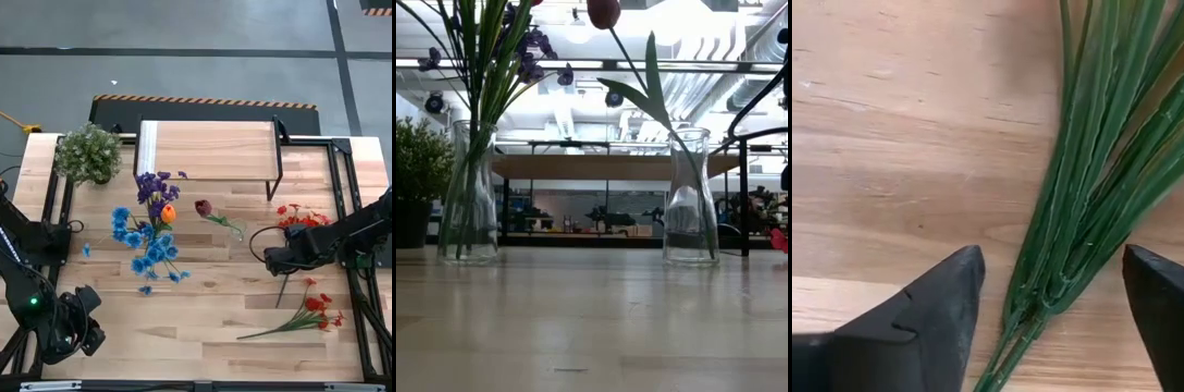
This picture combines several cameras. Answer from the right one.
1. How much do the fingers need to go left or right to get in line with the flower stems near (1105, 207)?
0.5 inches to the right
